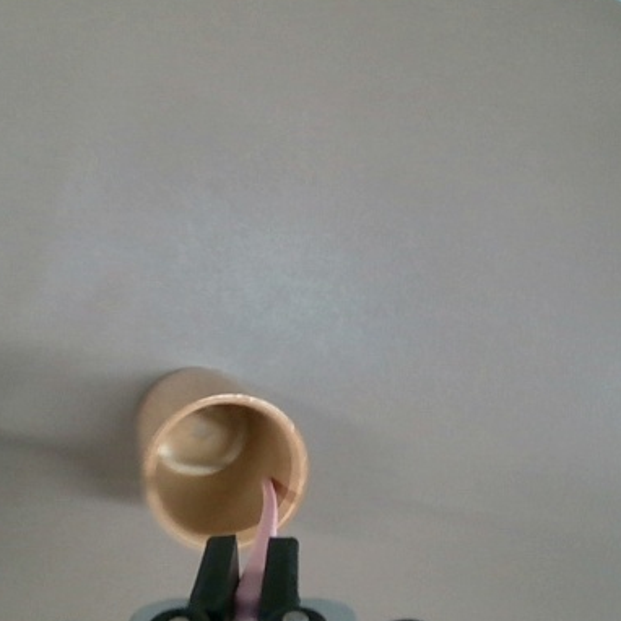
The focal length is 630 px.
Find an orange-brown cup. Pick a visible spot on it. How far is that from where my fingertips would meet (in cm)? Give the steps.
Where the fingertips would meet: pixel (252, 571), depth ≈ 16.4 cm
Orange-brown cup: pixel (212, 438), depth ≈ 39.3 cm
Ahead = object depth − fingertip depth = 39.3 − 16.4 = 22.9 cm
Right of the fingertips ≈ -4.0 cm
Down from the fingertips ≈ 0.0 cm
Straight-line distance = √(ahead² + right² + down²) = √(22.9² + (-4.0)² + 0.0²) = 23.2 cm
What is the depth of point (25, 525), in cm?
38.9
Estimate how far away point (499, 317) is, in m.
0.47
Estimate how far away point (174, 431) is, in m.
0.39
